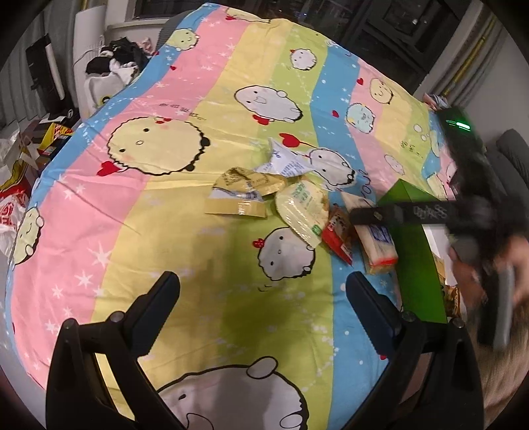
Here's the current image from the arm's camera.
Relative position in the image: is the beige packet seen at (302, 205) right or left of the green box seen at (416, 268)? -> Left.
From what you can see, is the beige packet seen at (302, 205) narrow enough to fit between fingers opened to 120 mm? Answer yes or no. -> Yes.
